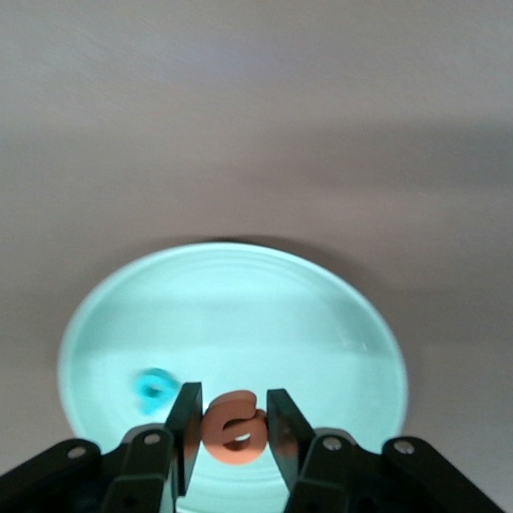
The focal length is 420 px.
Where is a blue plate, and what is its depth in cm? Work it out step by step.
Location: (228, 315)
Edge pixels: (62, 347), (397, 347)
Span in the image = 397 - 62 = 335 px
Actual span ≈ 18.5 cm
Distance = focal length × actual span / span in the image = 420 × 18.5 / 335 = 23.2 cm
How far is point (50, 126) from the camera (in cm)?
21.3
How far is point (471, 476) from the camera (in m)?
0.285
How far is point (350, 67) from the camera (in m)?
0.196
